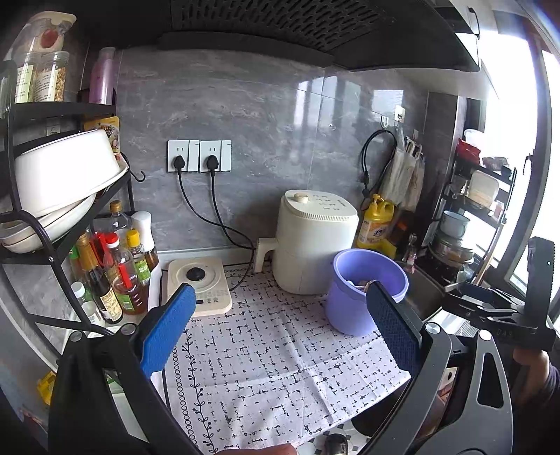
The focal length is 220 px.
Please report the distance between the lens and point x=188, y=111. Tell me briefly.
18.2 in from the camera.
Please report the distance between the lens and point x=439, y=285. Tell me briefly.
26.3 in from the camera.
Please report the distance between the lens and point x=223, y=124. Tell me briefly.
20.3 in from the camera.
Please report the distance between the lens and point x=371, y=259. Tell me briefly.
21.4 in from the camera.
Please report the distance between the lens and point x=265, y=363. Tell me briefly.
15.5 in from the camera.
Please report the distance between the lens and point x=423, y=201. Tell me briefly.
32.3 in from the camera.
Please compute the straight-line distance between point x=371, y=259 and point x=259, y=150. Tell me briefly.
It comes to 17.2 in.
